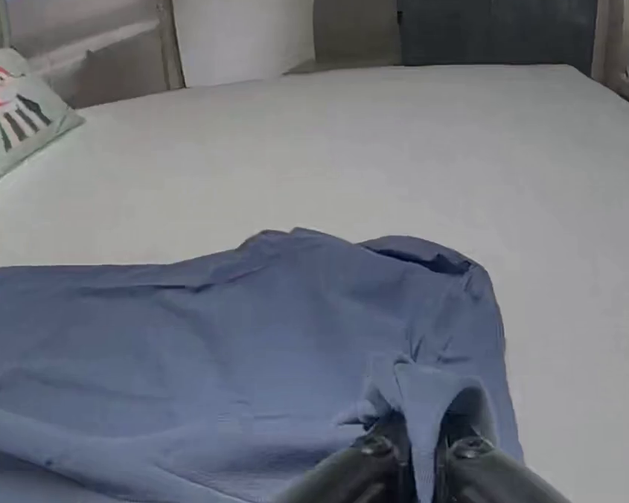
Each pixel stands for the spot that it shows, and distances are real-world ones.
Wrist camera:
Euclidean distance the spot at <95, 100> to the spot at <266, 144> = 176.2 cm
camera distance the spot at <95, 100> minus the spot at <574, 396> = 173.0 cm
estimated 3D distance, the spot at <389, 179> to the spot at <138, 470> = 40.9 cm
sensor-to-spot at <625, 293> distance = 27.7 cm
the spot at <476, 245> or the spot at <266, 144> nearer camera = the spot at <476, 245>
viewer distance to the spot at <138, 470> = 23.1 cm
